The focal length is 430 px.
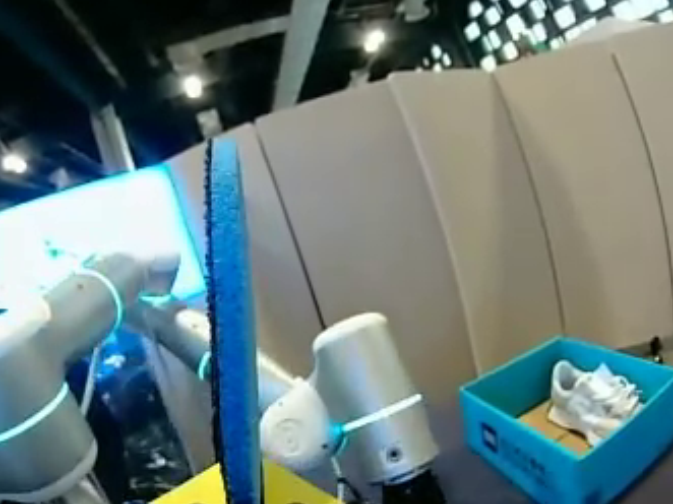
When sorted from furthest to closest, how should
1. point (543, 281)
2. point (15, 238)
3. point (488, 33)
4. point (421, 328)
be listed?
point (488, 33) → point (543, 281) → point (421, 328) → point (15, 238)

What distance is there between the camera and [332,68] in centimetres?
566.7

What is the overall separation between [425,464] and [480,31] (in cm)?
599.8

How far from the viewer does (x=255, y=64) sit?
5.34 m

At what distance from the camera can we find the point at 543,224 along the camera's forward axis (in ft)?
7.55

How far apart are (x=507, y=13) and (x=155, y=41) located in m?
4.40

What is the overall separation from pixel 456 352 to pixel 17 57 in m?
4.82

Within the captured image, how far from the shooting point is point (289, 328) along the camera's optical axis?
6.667 feet

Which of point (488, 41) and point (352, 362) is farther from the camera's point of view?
point (488, 41)

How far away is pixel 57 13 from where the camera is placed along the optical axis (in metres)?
3.10

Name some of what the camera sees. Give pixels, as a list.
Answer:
- insole [228, 334]

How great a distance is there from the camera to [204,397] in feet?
6.69

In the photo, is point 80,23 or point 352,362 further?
point 80,23

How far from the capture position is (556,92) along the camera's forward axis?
208.9 centimetres

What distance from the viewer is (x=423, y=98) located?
197.4 centimetres

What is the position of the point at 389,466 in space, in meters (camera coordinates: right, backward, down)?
(0.064, -0.412, 0.223)

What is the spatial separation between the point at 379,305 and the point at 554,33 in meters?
4.45

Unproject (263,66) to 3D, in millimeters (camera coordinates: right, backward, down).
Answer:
(-882, -5377, -2545)
